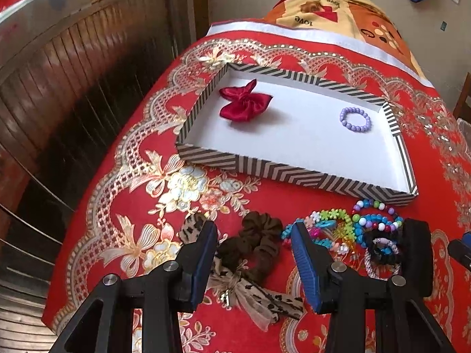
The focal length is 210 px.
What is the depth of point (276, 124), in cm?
31.8
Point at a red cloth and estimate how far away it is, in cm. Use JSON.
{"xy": [136, 203], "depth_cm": 23.5}
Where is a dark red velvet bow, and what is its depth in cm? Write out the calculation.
Location: (247, 103)
Edges: (221, 108), (269, 95)
Size in pixels = √((269 - 221)² + (108 - 95)²) = 50 px
Real size ≈ 7.5 cm
Distance = focal length × real size / size in pixels = 210 × 7.5 / 50 = 31.5 cm
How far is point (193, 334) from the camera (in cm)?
16.1
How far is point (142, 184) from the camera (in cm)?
24.9
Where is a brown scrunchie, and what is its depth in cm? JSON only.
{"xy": [258, 238], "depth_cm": 20.4}
